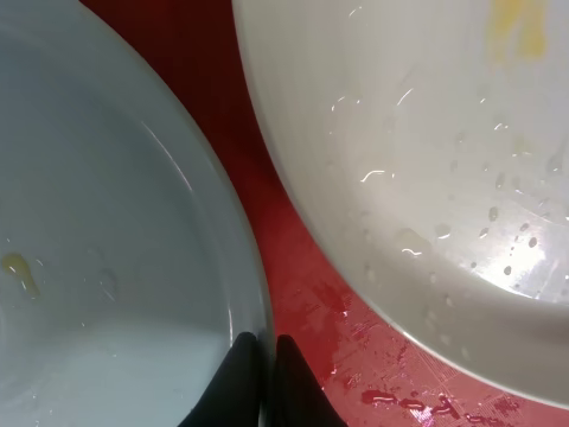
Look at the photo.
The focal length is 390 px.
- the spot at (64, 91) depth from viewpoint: 94 mm
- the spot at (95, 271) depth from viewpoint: 105 mm
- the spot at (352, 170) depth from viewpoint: 92 mm
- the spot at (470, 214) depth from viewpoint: 96 mm
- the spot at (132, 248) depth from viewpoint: 104 mm
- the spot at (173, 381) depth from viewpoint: 113 mm
